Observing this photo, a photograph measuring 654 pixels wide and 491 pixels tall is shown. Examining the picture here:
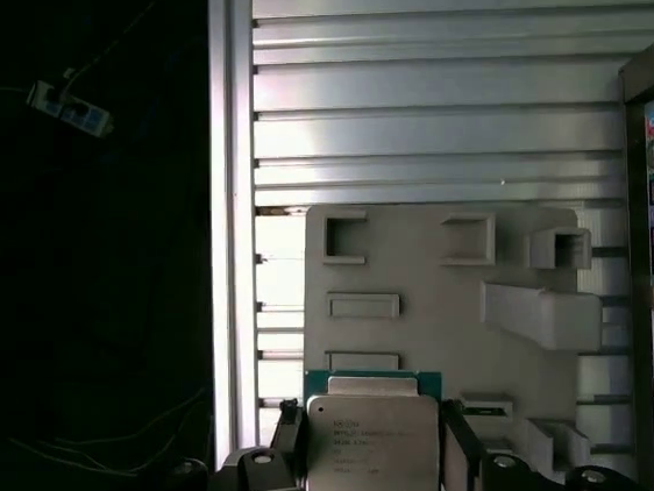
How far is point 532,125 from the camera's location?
0.37 m

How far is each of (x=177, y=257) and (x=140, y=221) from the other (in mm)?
140

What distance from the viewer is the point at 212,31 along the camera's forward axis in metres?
0.39

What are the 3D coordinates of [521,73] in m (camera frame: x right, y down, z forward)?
(0.159, -0.140, 0.376)

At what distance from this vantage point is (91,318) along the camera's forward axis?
48.31 inches

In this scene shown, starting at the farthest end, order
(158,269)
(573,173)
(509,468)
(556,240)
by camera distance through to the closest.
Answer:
1. (158,269)
2. (573,173)
3. (556,240)
4. (509,468)

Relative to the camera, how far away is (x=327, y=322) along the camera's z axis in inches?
14.56

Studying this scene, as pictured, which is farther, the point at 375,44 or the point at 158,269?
the point at 158,269

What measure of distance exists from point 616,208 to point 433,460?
0.32 m

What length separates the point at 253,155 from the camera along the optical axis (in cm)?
38.8

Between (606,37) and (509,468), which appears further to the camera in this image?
(606,37)

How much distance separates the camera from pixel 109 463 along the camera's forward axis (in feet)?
4.02

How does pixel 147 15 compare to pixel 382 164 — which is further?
pixel 147 15

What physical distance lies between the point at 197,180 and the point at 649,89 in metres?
1.07

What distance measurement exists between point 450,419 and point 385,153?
0.905ft

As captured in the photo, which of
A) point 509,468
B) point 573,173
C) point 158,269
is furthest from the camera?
point 158,269

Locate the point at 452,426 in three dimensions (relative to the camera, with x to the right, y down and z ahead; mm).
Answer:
(36, 52, 132)

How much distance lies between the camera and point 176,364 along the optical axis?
1217 millimetres

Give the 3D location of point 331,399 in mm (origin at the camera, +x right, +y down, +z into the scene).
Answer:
(1, 48, 142)

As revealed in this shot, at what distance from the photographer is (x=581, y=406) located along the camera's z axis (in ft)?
1.19

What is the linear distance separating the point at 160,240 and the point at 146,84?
0.42m

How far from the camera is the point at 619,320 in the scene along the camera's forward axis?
0.36 metres

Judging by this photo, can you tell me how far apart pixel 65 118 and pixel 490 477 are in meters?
1.43
